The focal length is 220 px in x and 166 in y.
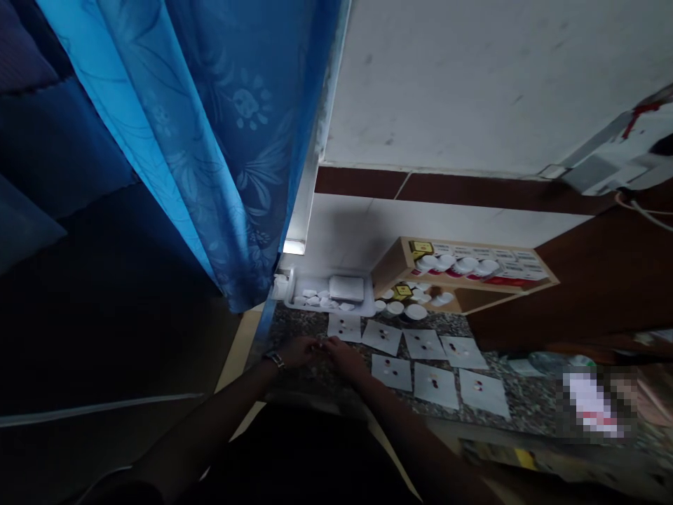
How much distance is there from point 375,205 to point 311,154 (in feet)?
0.64

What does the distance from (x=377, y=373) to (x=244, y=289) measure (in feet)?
1.67

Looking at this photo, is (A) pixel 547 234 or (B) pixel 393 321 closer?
(A) pixel 547 234

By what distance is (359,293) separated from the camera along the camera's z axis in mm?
742

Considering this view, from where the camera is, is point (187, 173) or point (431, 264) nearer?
point (187, 173)

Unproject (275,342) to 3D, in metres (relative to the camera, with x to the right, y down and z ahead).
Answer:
(-0.174, 0.342, 0.615)

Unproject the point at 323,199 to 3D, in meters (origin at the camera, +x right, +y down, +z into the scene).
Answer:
(-0.031, -0.153, 0.485)

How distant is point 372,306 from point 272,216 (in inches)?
19.13

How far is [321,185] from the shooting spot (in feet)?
1.45

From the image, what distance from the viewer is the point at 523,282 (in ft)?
2.01

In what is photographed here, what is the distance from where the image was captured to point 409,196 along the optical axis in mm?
480

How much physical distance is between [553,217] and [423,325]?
475mm

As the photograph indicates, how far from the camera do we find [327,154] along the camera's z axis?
39.8 cm

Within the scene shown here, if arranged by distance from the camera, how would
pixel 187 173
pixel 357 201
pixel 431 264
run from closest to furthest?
pixel 187 173, pixel 357 201, pixel 431 264

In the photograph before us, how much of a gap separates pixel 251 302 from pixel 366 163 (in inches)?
31.39

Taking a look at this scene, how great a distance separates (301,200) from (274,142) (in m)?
0.34

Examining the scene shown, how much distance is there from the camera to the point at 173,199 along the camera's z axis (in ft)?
1.27

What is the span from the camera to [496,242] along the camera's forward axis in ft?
2.02

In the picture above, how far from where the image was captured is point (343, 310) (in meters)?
0.72

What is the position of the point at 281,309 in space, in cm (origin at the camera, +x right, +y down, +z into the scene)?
(-17.6, 24.0, 68.7)

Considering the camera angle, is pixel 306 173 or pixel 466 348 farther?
pixel 466 348

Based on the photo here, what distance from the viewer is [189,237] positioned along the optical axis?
0.51 metres

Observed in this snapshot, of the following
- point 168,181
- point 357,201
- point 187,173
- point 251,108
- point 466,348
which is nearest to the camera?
point 251,108
